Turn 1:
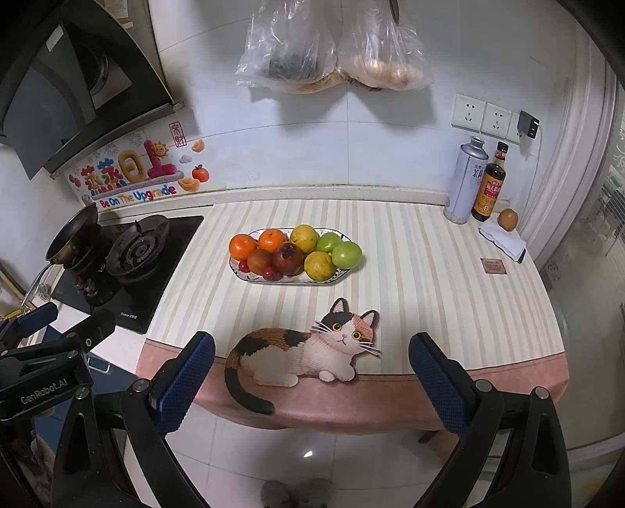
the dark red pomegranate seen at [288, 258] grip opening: 6 cm.
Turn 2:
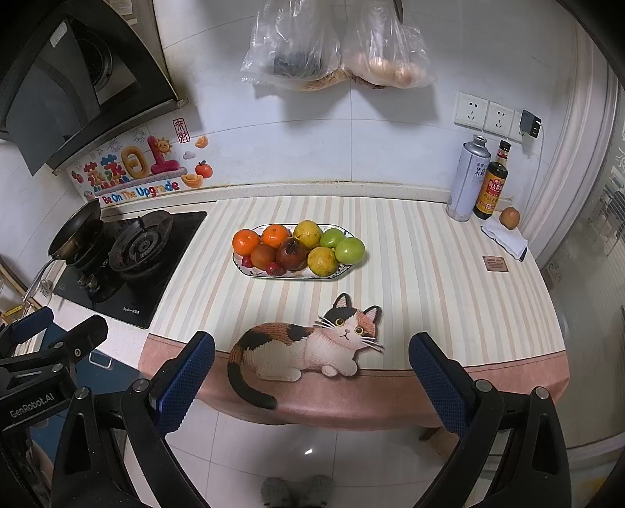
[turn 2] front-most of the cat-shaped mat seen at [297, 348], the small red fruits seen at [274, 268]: The cat-shaped mat.
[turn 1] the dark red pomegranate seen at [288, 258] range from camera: 46 cm.
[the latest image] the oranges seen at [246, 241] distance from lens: 51 cm.
